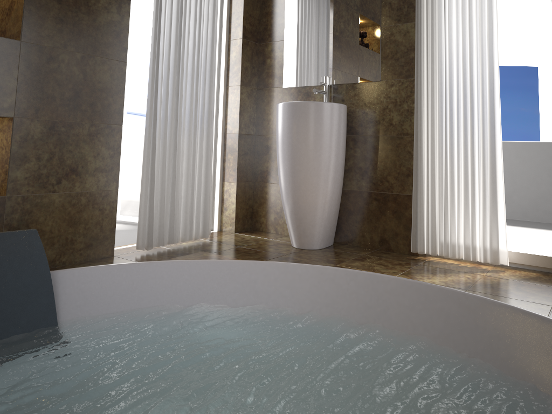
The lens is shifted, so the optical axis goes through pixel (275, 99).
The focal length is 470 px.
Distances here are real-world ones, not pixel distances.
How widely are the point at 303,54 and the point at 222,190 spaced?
117cm

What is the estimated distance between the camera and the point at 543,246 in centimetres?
336

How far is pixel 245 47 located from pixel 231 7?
34 centimetres

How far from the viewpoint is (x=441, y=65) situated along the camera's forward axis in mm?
2761

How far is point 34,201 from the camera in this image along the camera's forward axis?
2.20 m

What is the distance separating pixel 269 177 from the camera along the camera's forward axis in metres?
3.46

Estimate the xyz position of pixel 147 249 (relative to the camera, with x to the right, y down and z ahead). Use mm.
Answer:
(-726, 844, 2631)

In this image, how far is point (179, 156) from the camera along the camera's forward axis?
2871 mm

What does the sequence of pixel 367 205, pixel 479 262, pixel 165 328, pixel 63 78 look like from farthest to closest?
1. pixel 367 205
2. pixel 479 262
3. pixel 63 78
4. pixel 165 328

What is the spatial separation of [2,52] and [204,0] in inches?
53.2

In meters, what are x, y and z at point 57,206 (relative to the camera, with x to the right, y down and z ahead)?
(-1.07, 0.53, 2.29)

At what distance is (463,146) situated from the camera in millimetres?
2636

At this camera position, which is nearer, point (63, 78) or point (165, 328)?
point (165, 328)

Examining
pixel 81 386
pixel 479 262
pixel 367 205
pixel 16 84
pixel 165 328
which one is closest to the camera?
pixel 81 386

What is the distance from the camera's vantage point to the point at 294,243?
2.90 meters

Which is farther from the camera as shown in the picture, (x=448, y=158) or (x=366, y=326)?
(x=448, y=158)

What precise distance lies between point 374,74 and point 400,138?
1.48ft

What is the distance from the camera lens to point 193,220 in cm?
297

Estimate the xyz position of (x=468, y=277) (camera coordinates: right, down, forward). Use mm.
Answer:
(956, 883, 2318)

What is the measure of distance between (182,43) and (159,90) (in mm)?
358

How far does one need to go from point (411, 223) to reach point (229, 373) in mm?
1973

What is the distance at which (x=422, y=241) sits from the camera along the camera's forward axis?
106 inches

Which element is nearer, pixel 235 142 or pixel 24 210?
pixel 24 210
